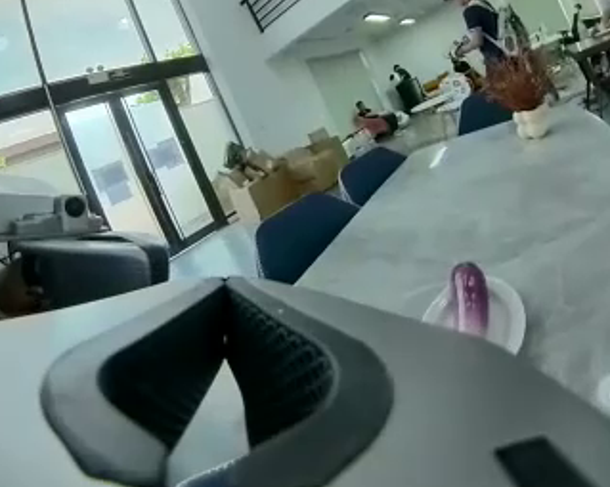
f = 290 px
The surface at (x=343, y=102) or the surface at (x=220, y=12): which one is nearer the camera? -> surface at (x=220, y=12)
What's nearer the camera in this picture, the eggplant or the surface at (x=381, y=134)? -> eggplant
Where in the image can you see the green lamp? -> not in frame
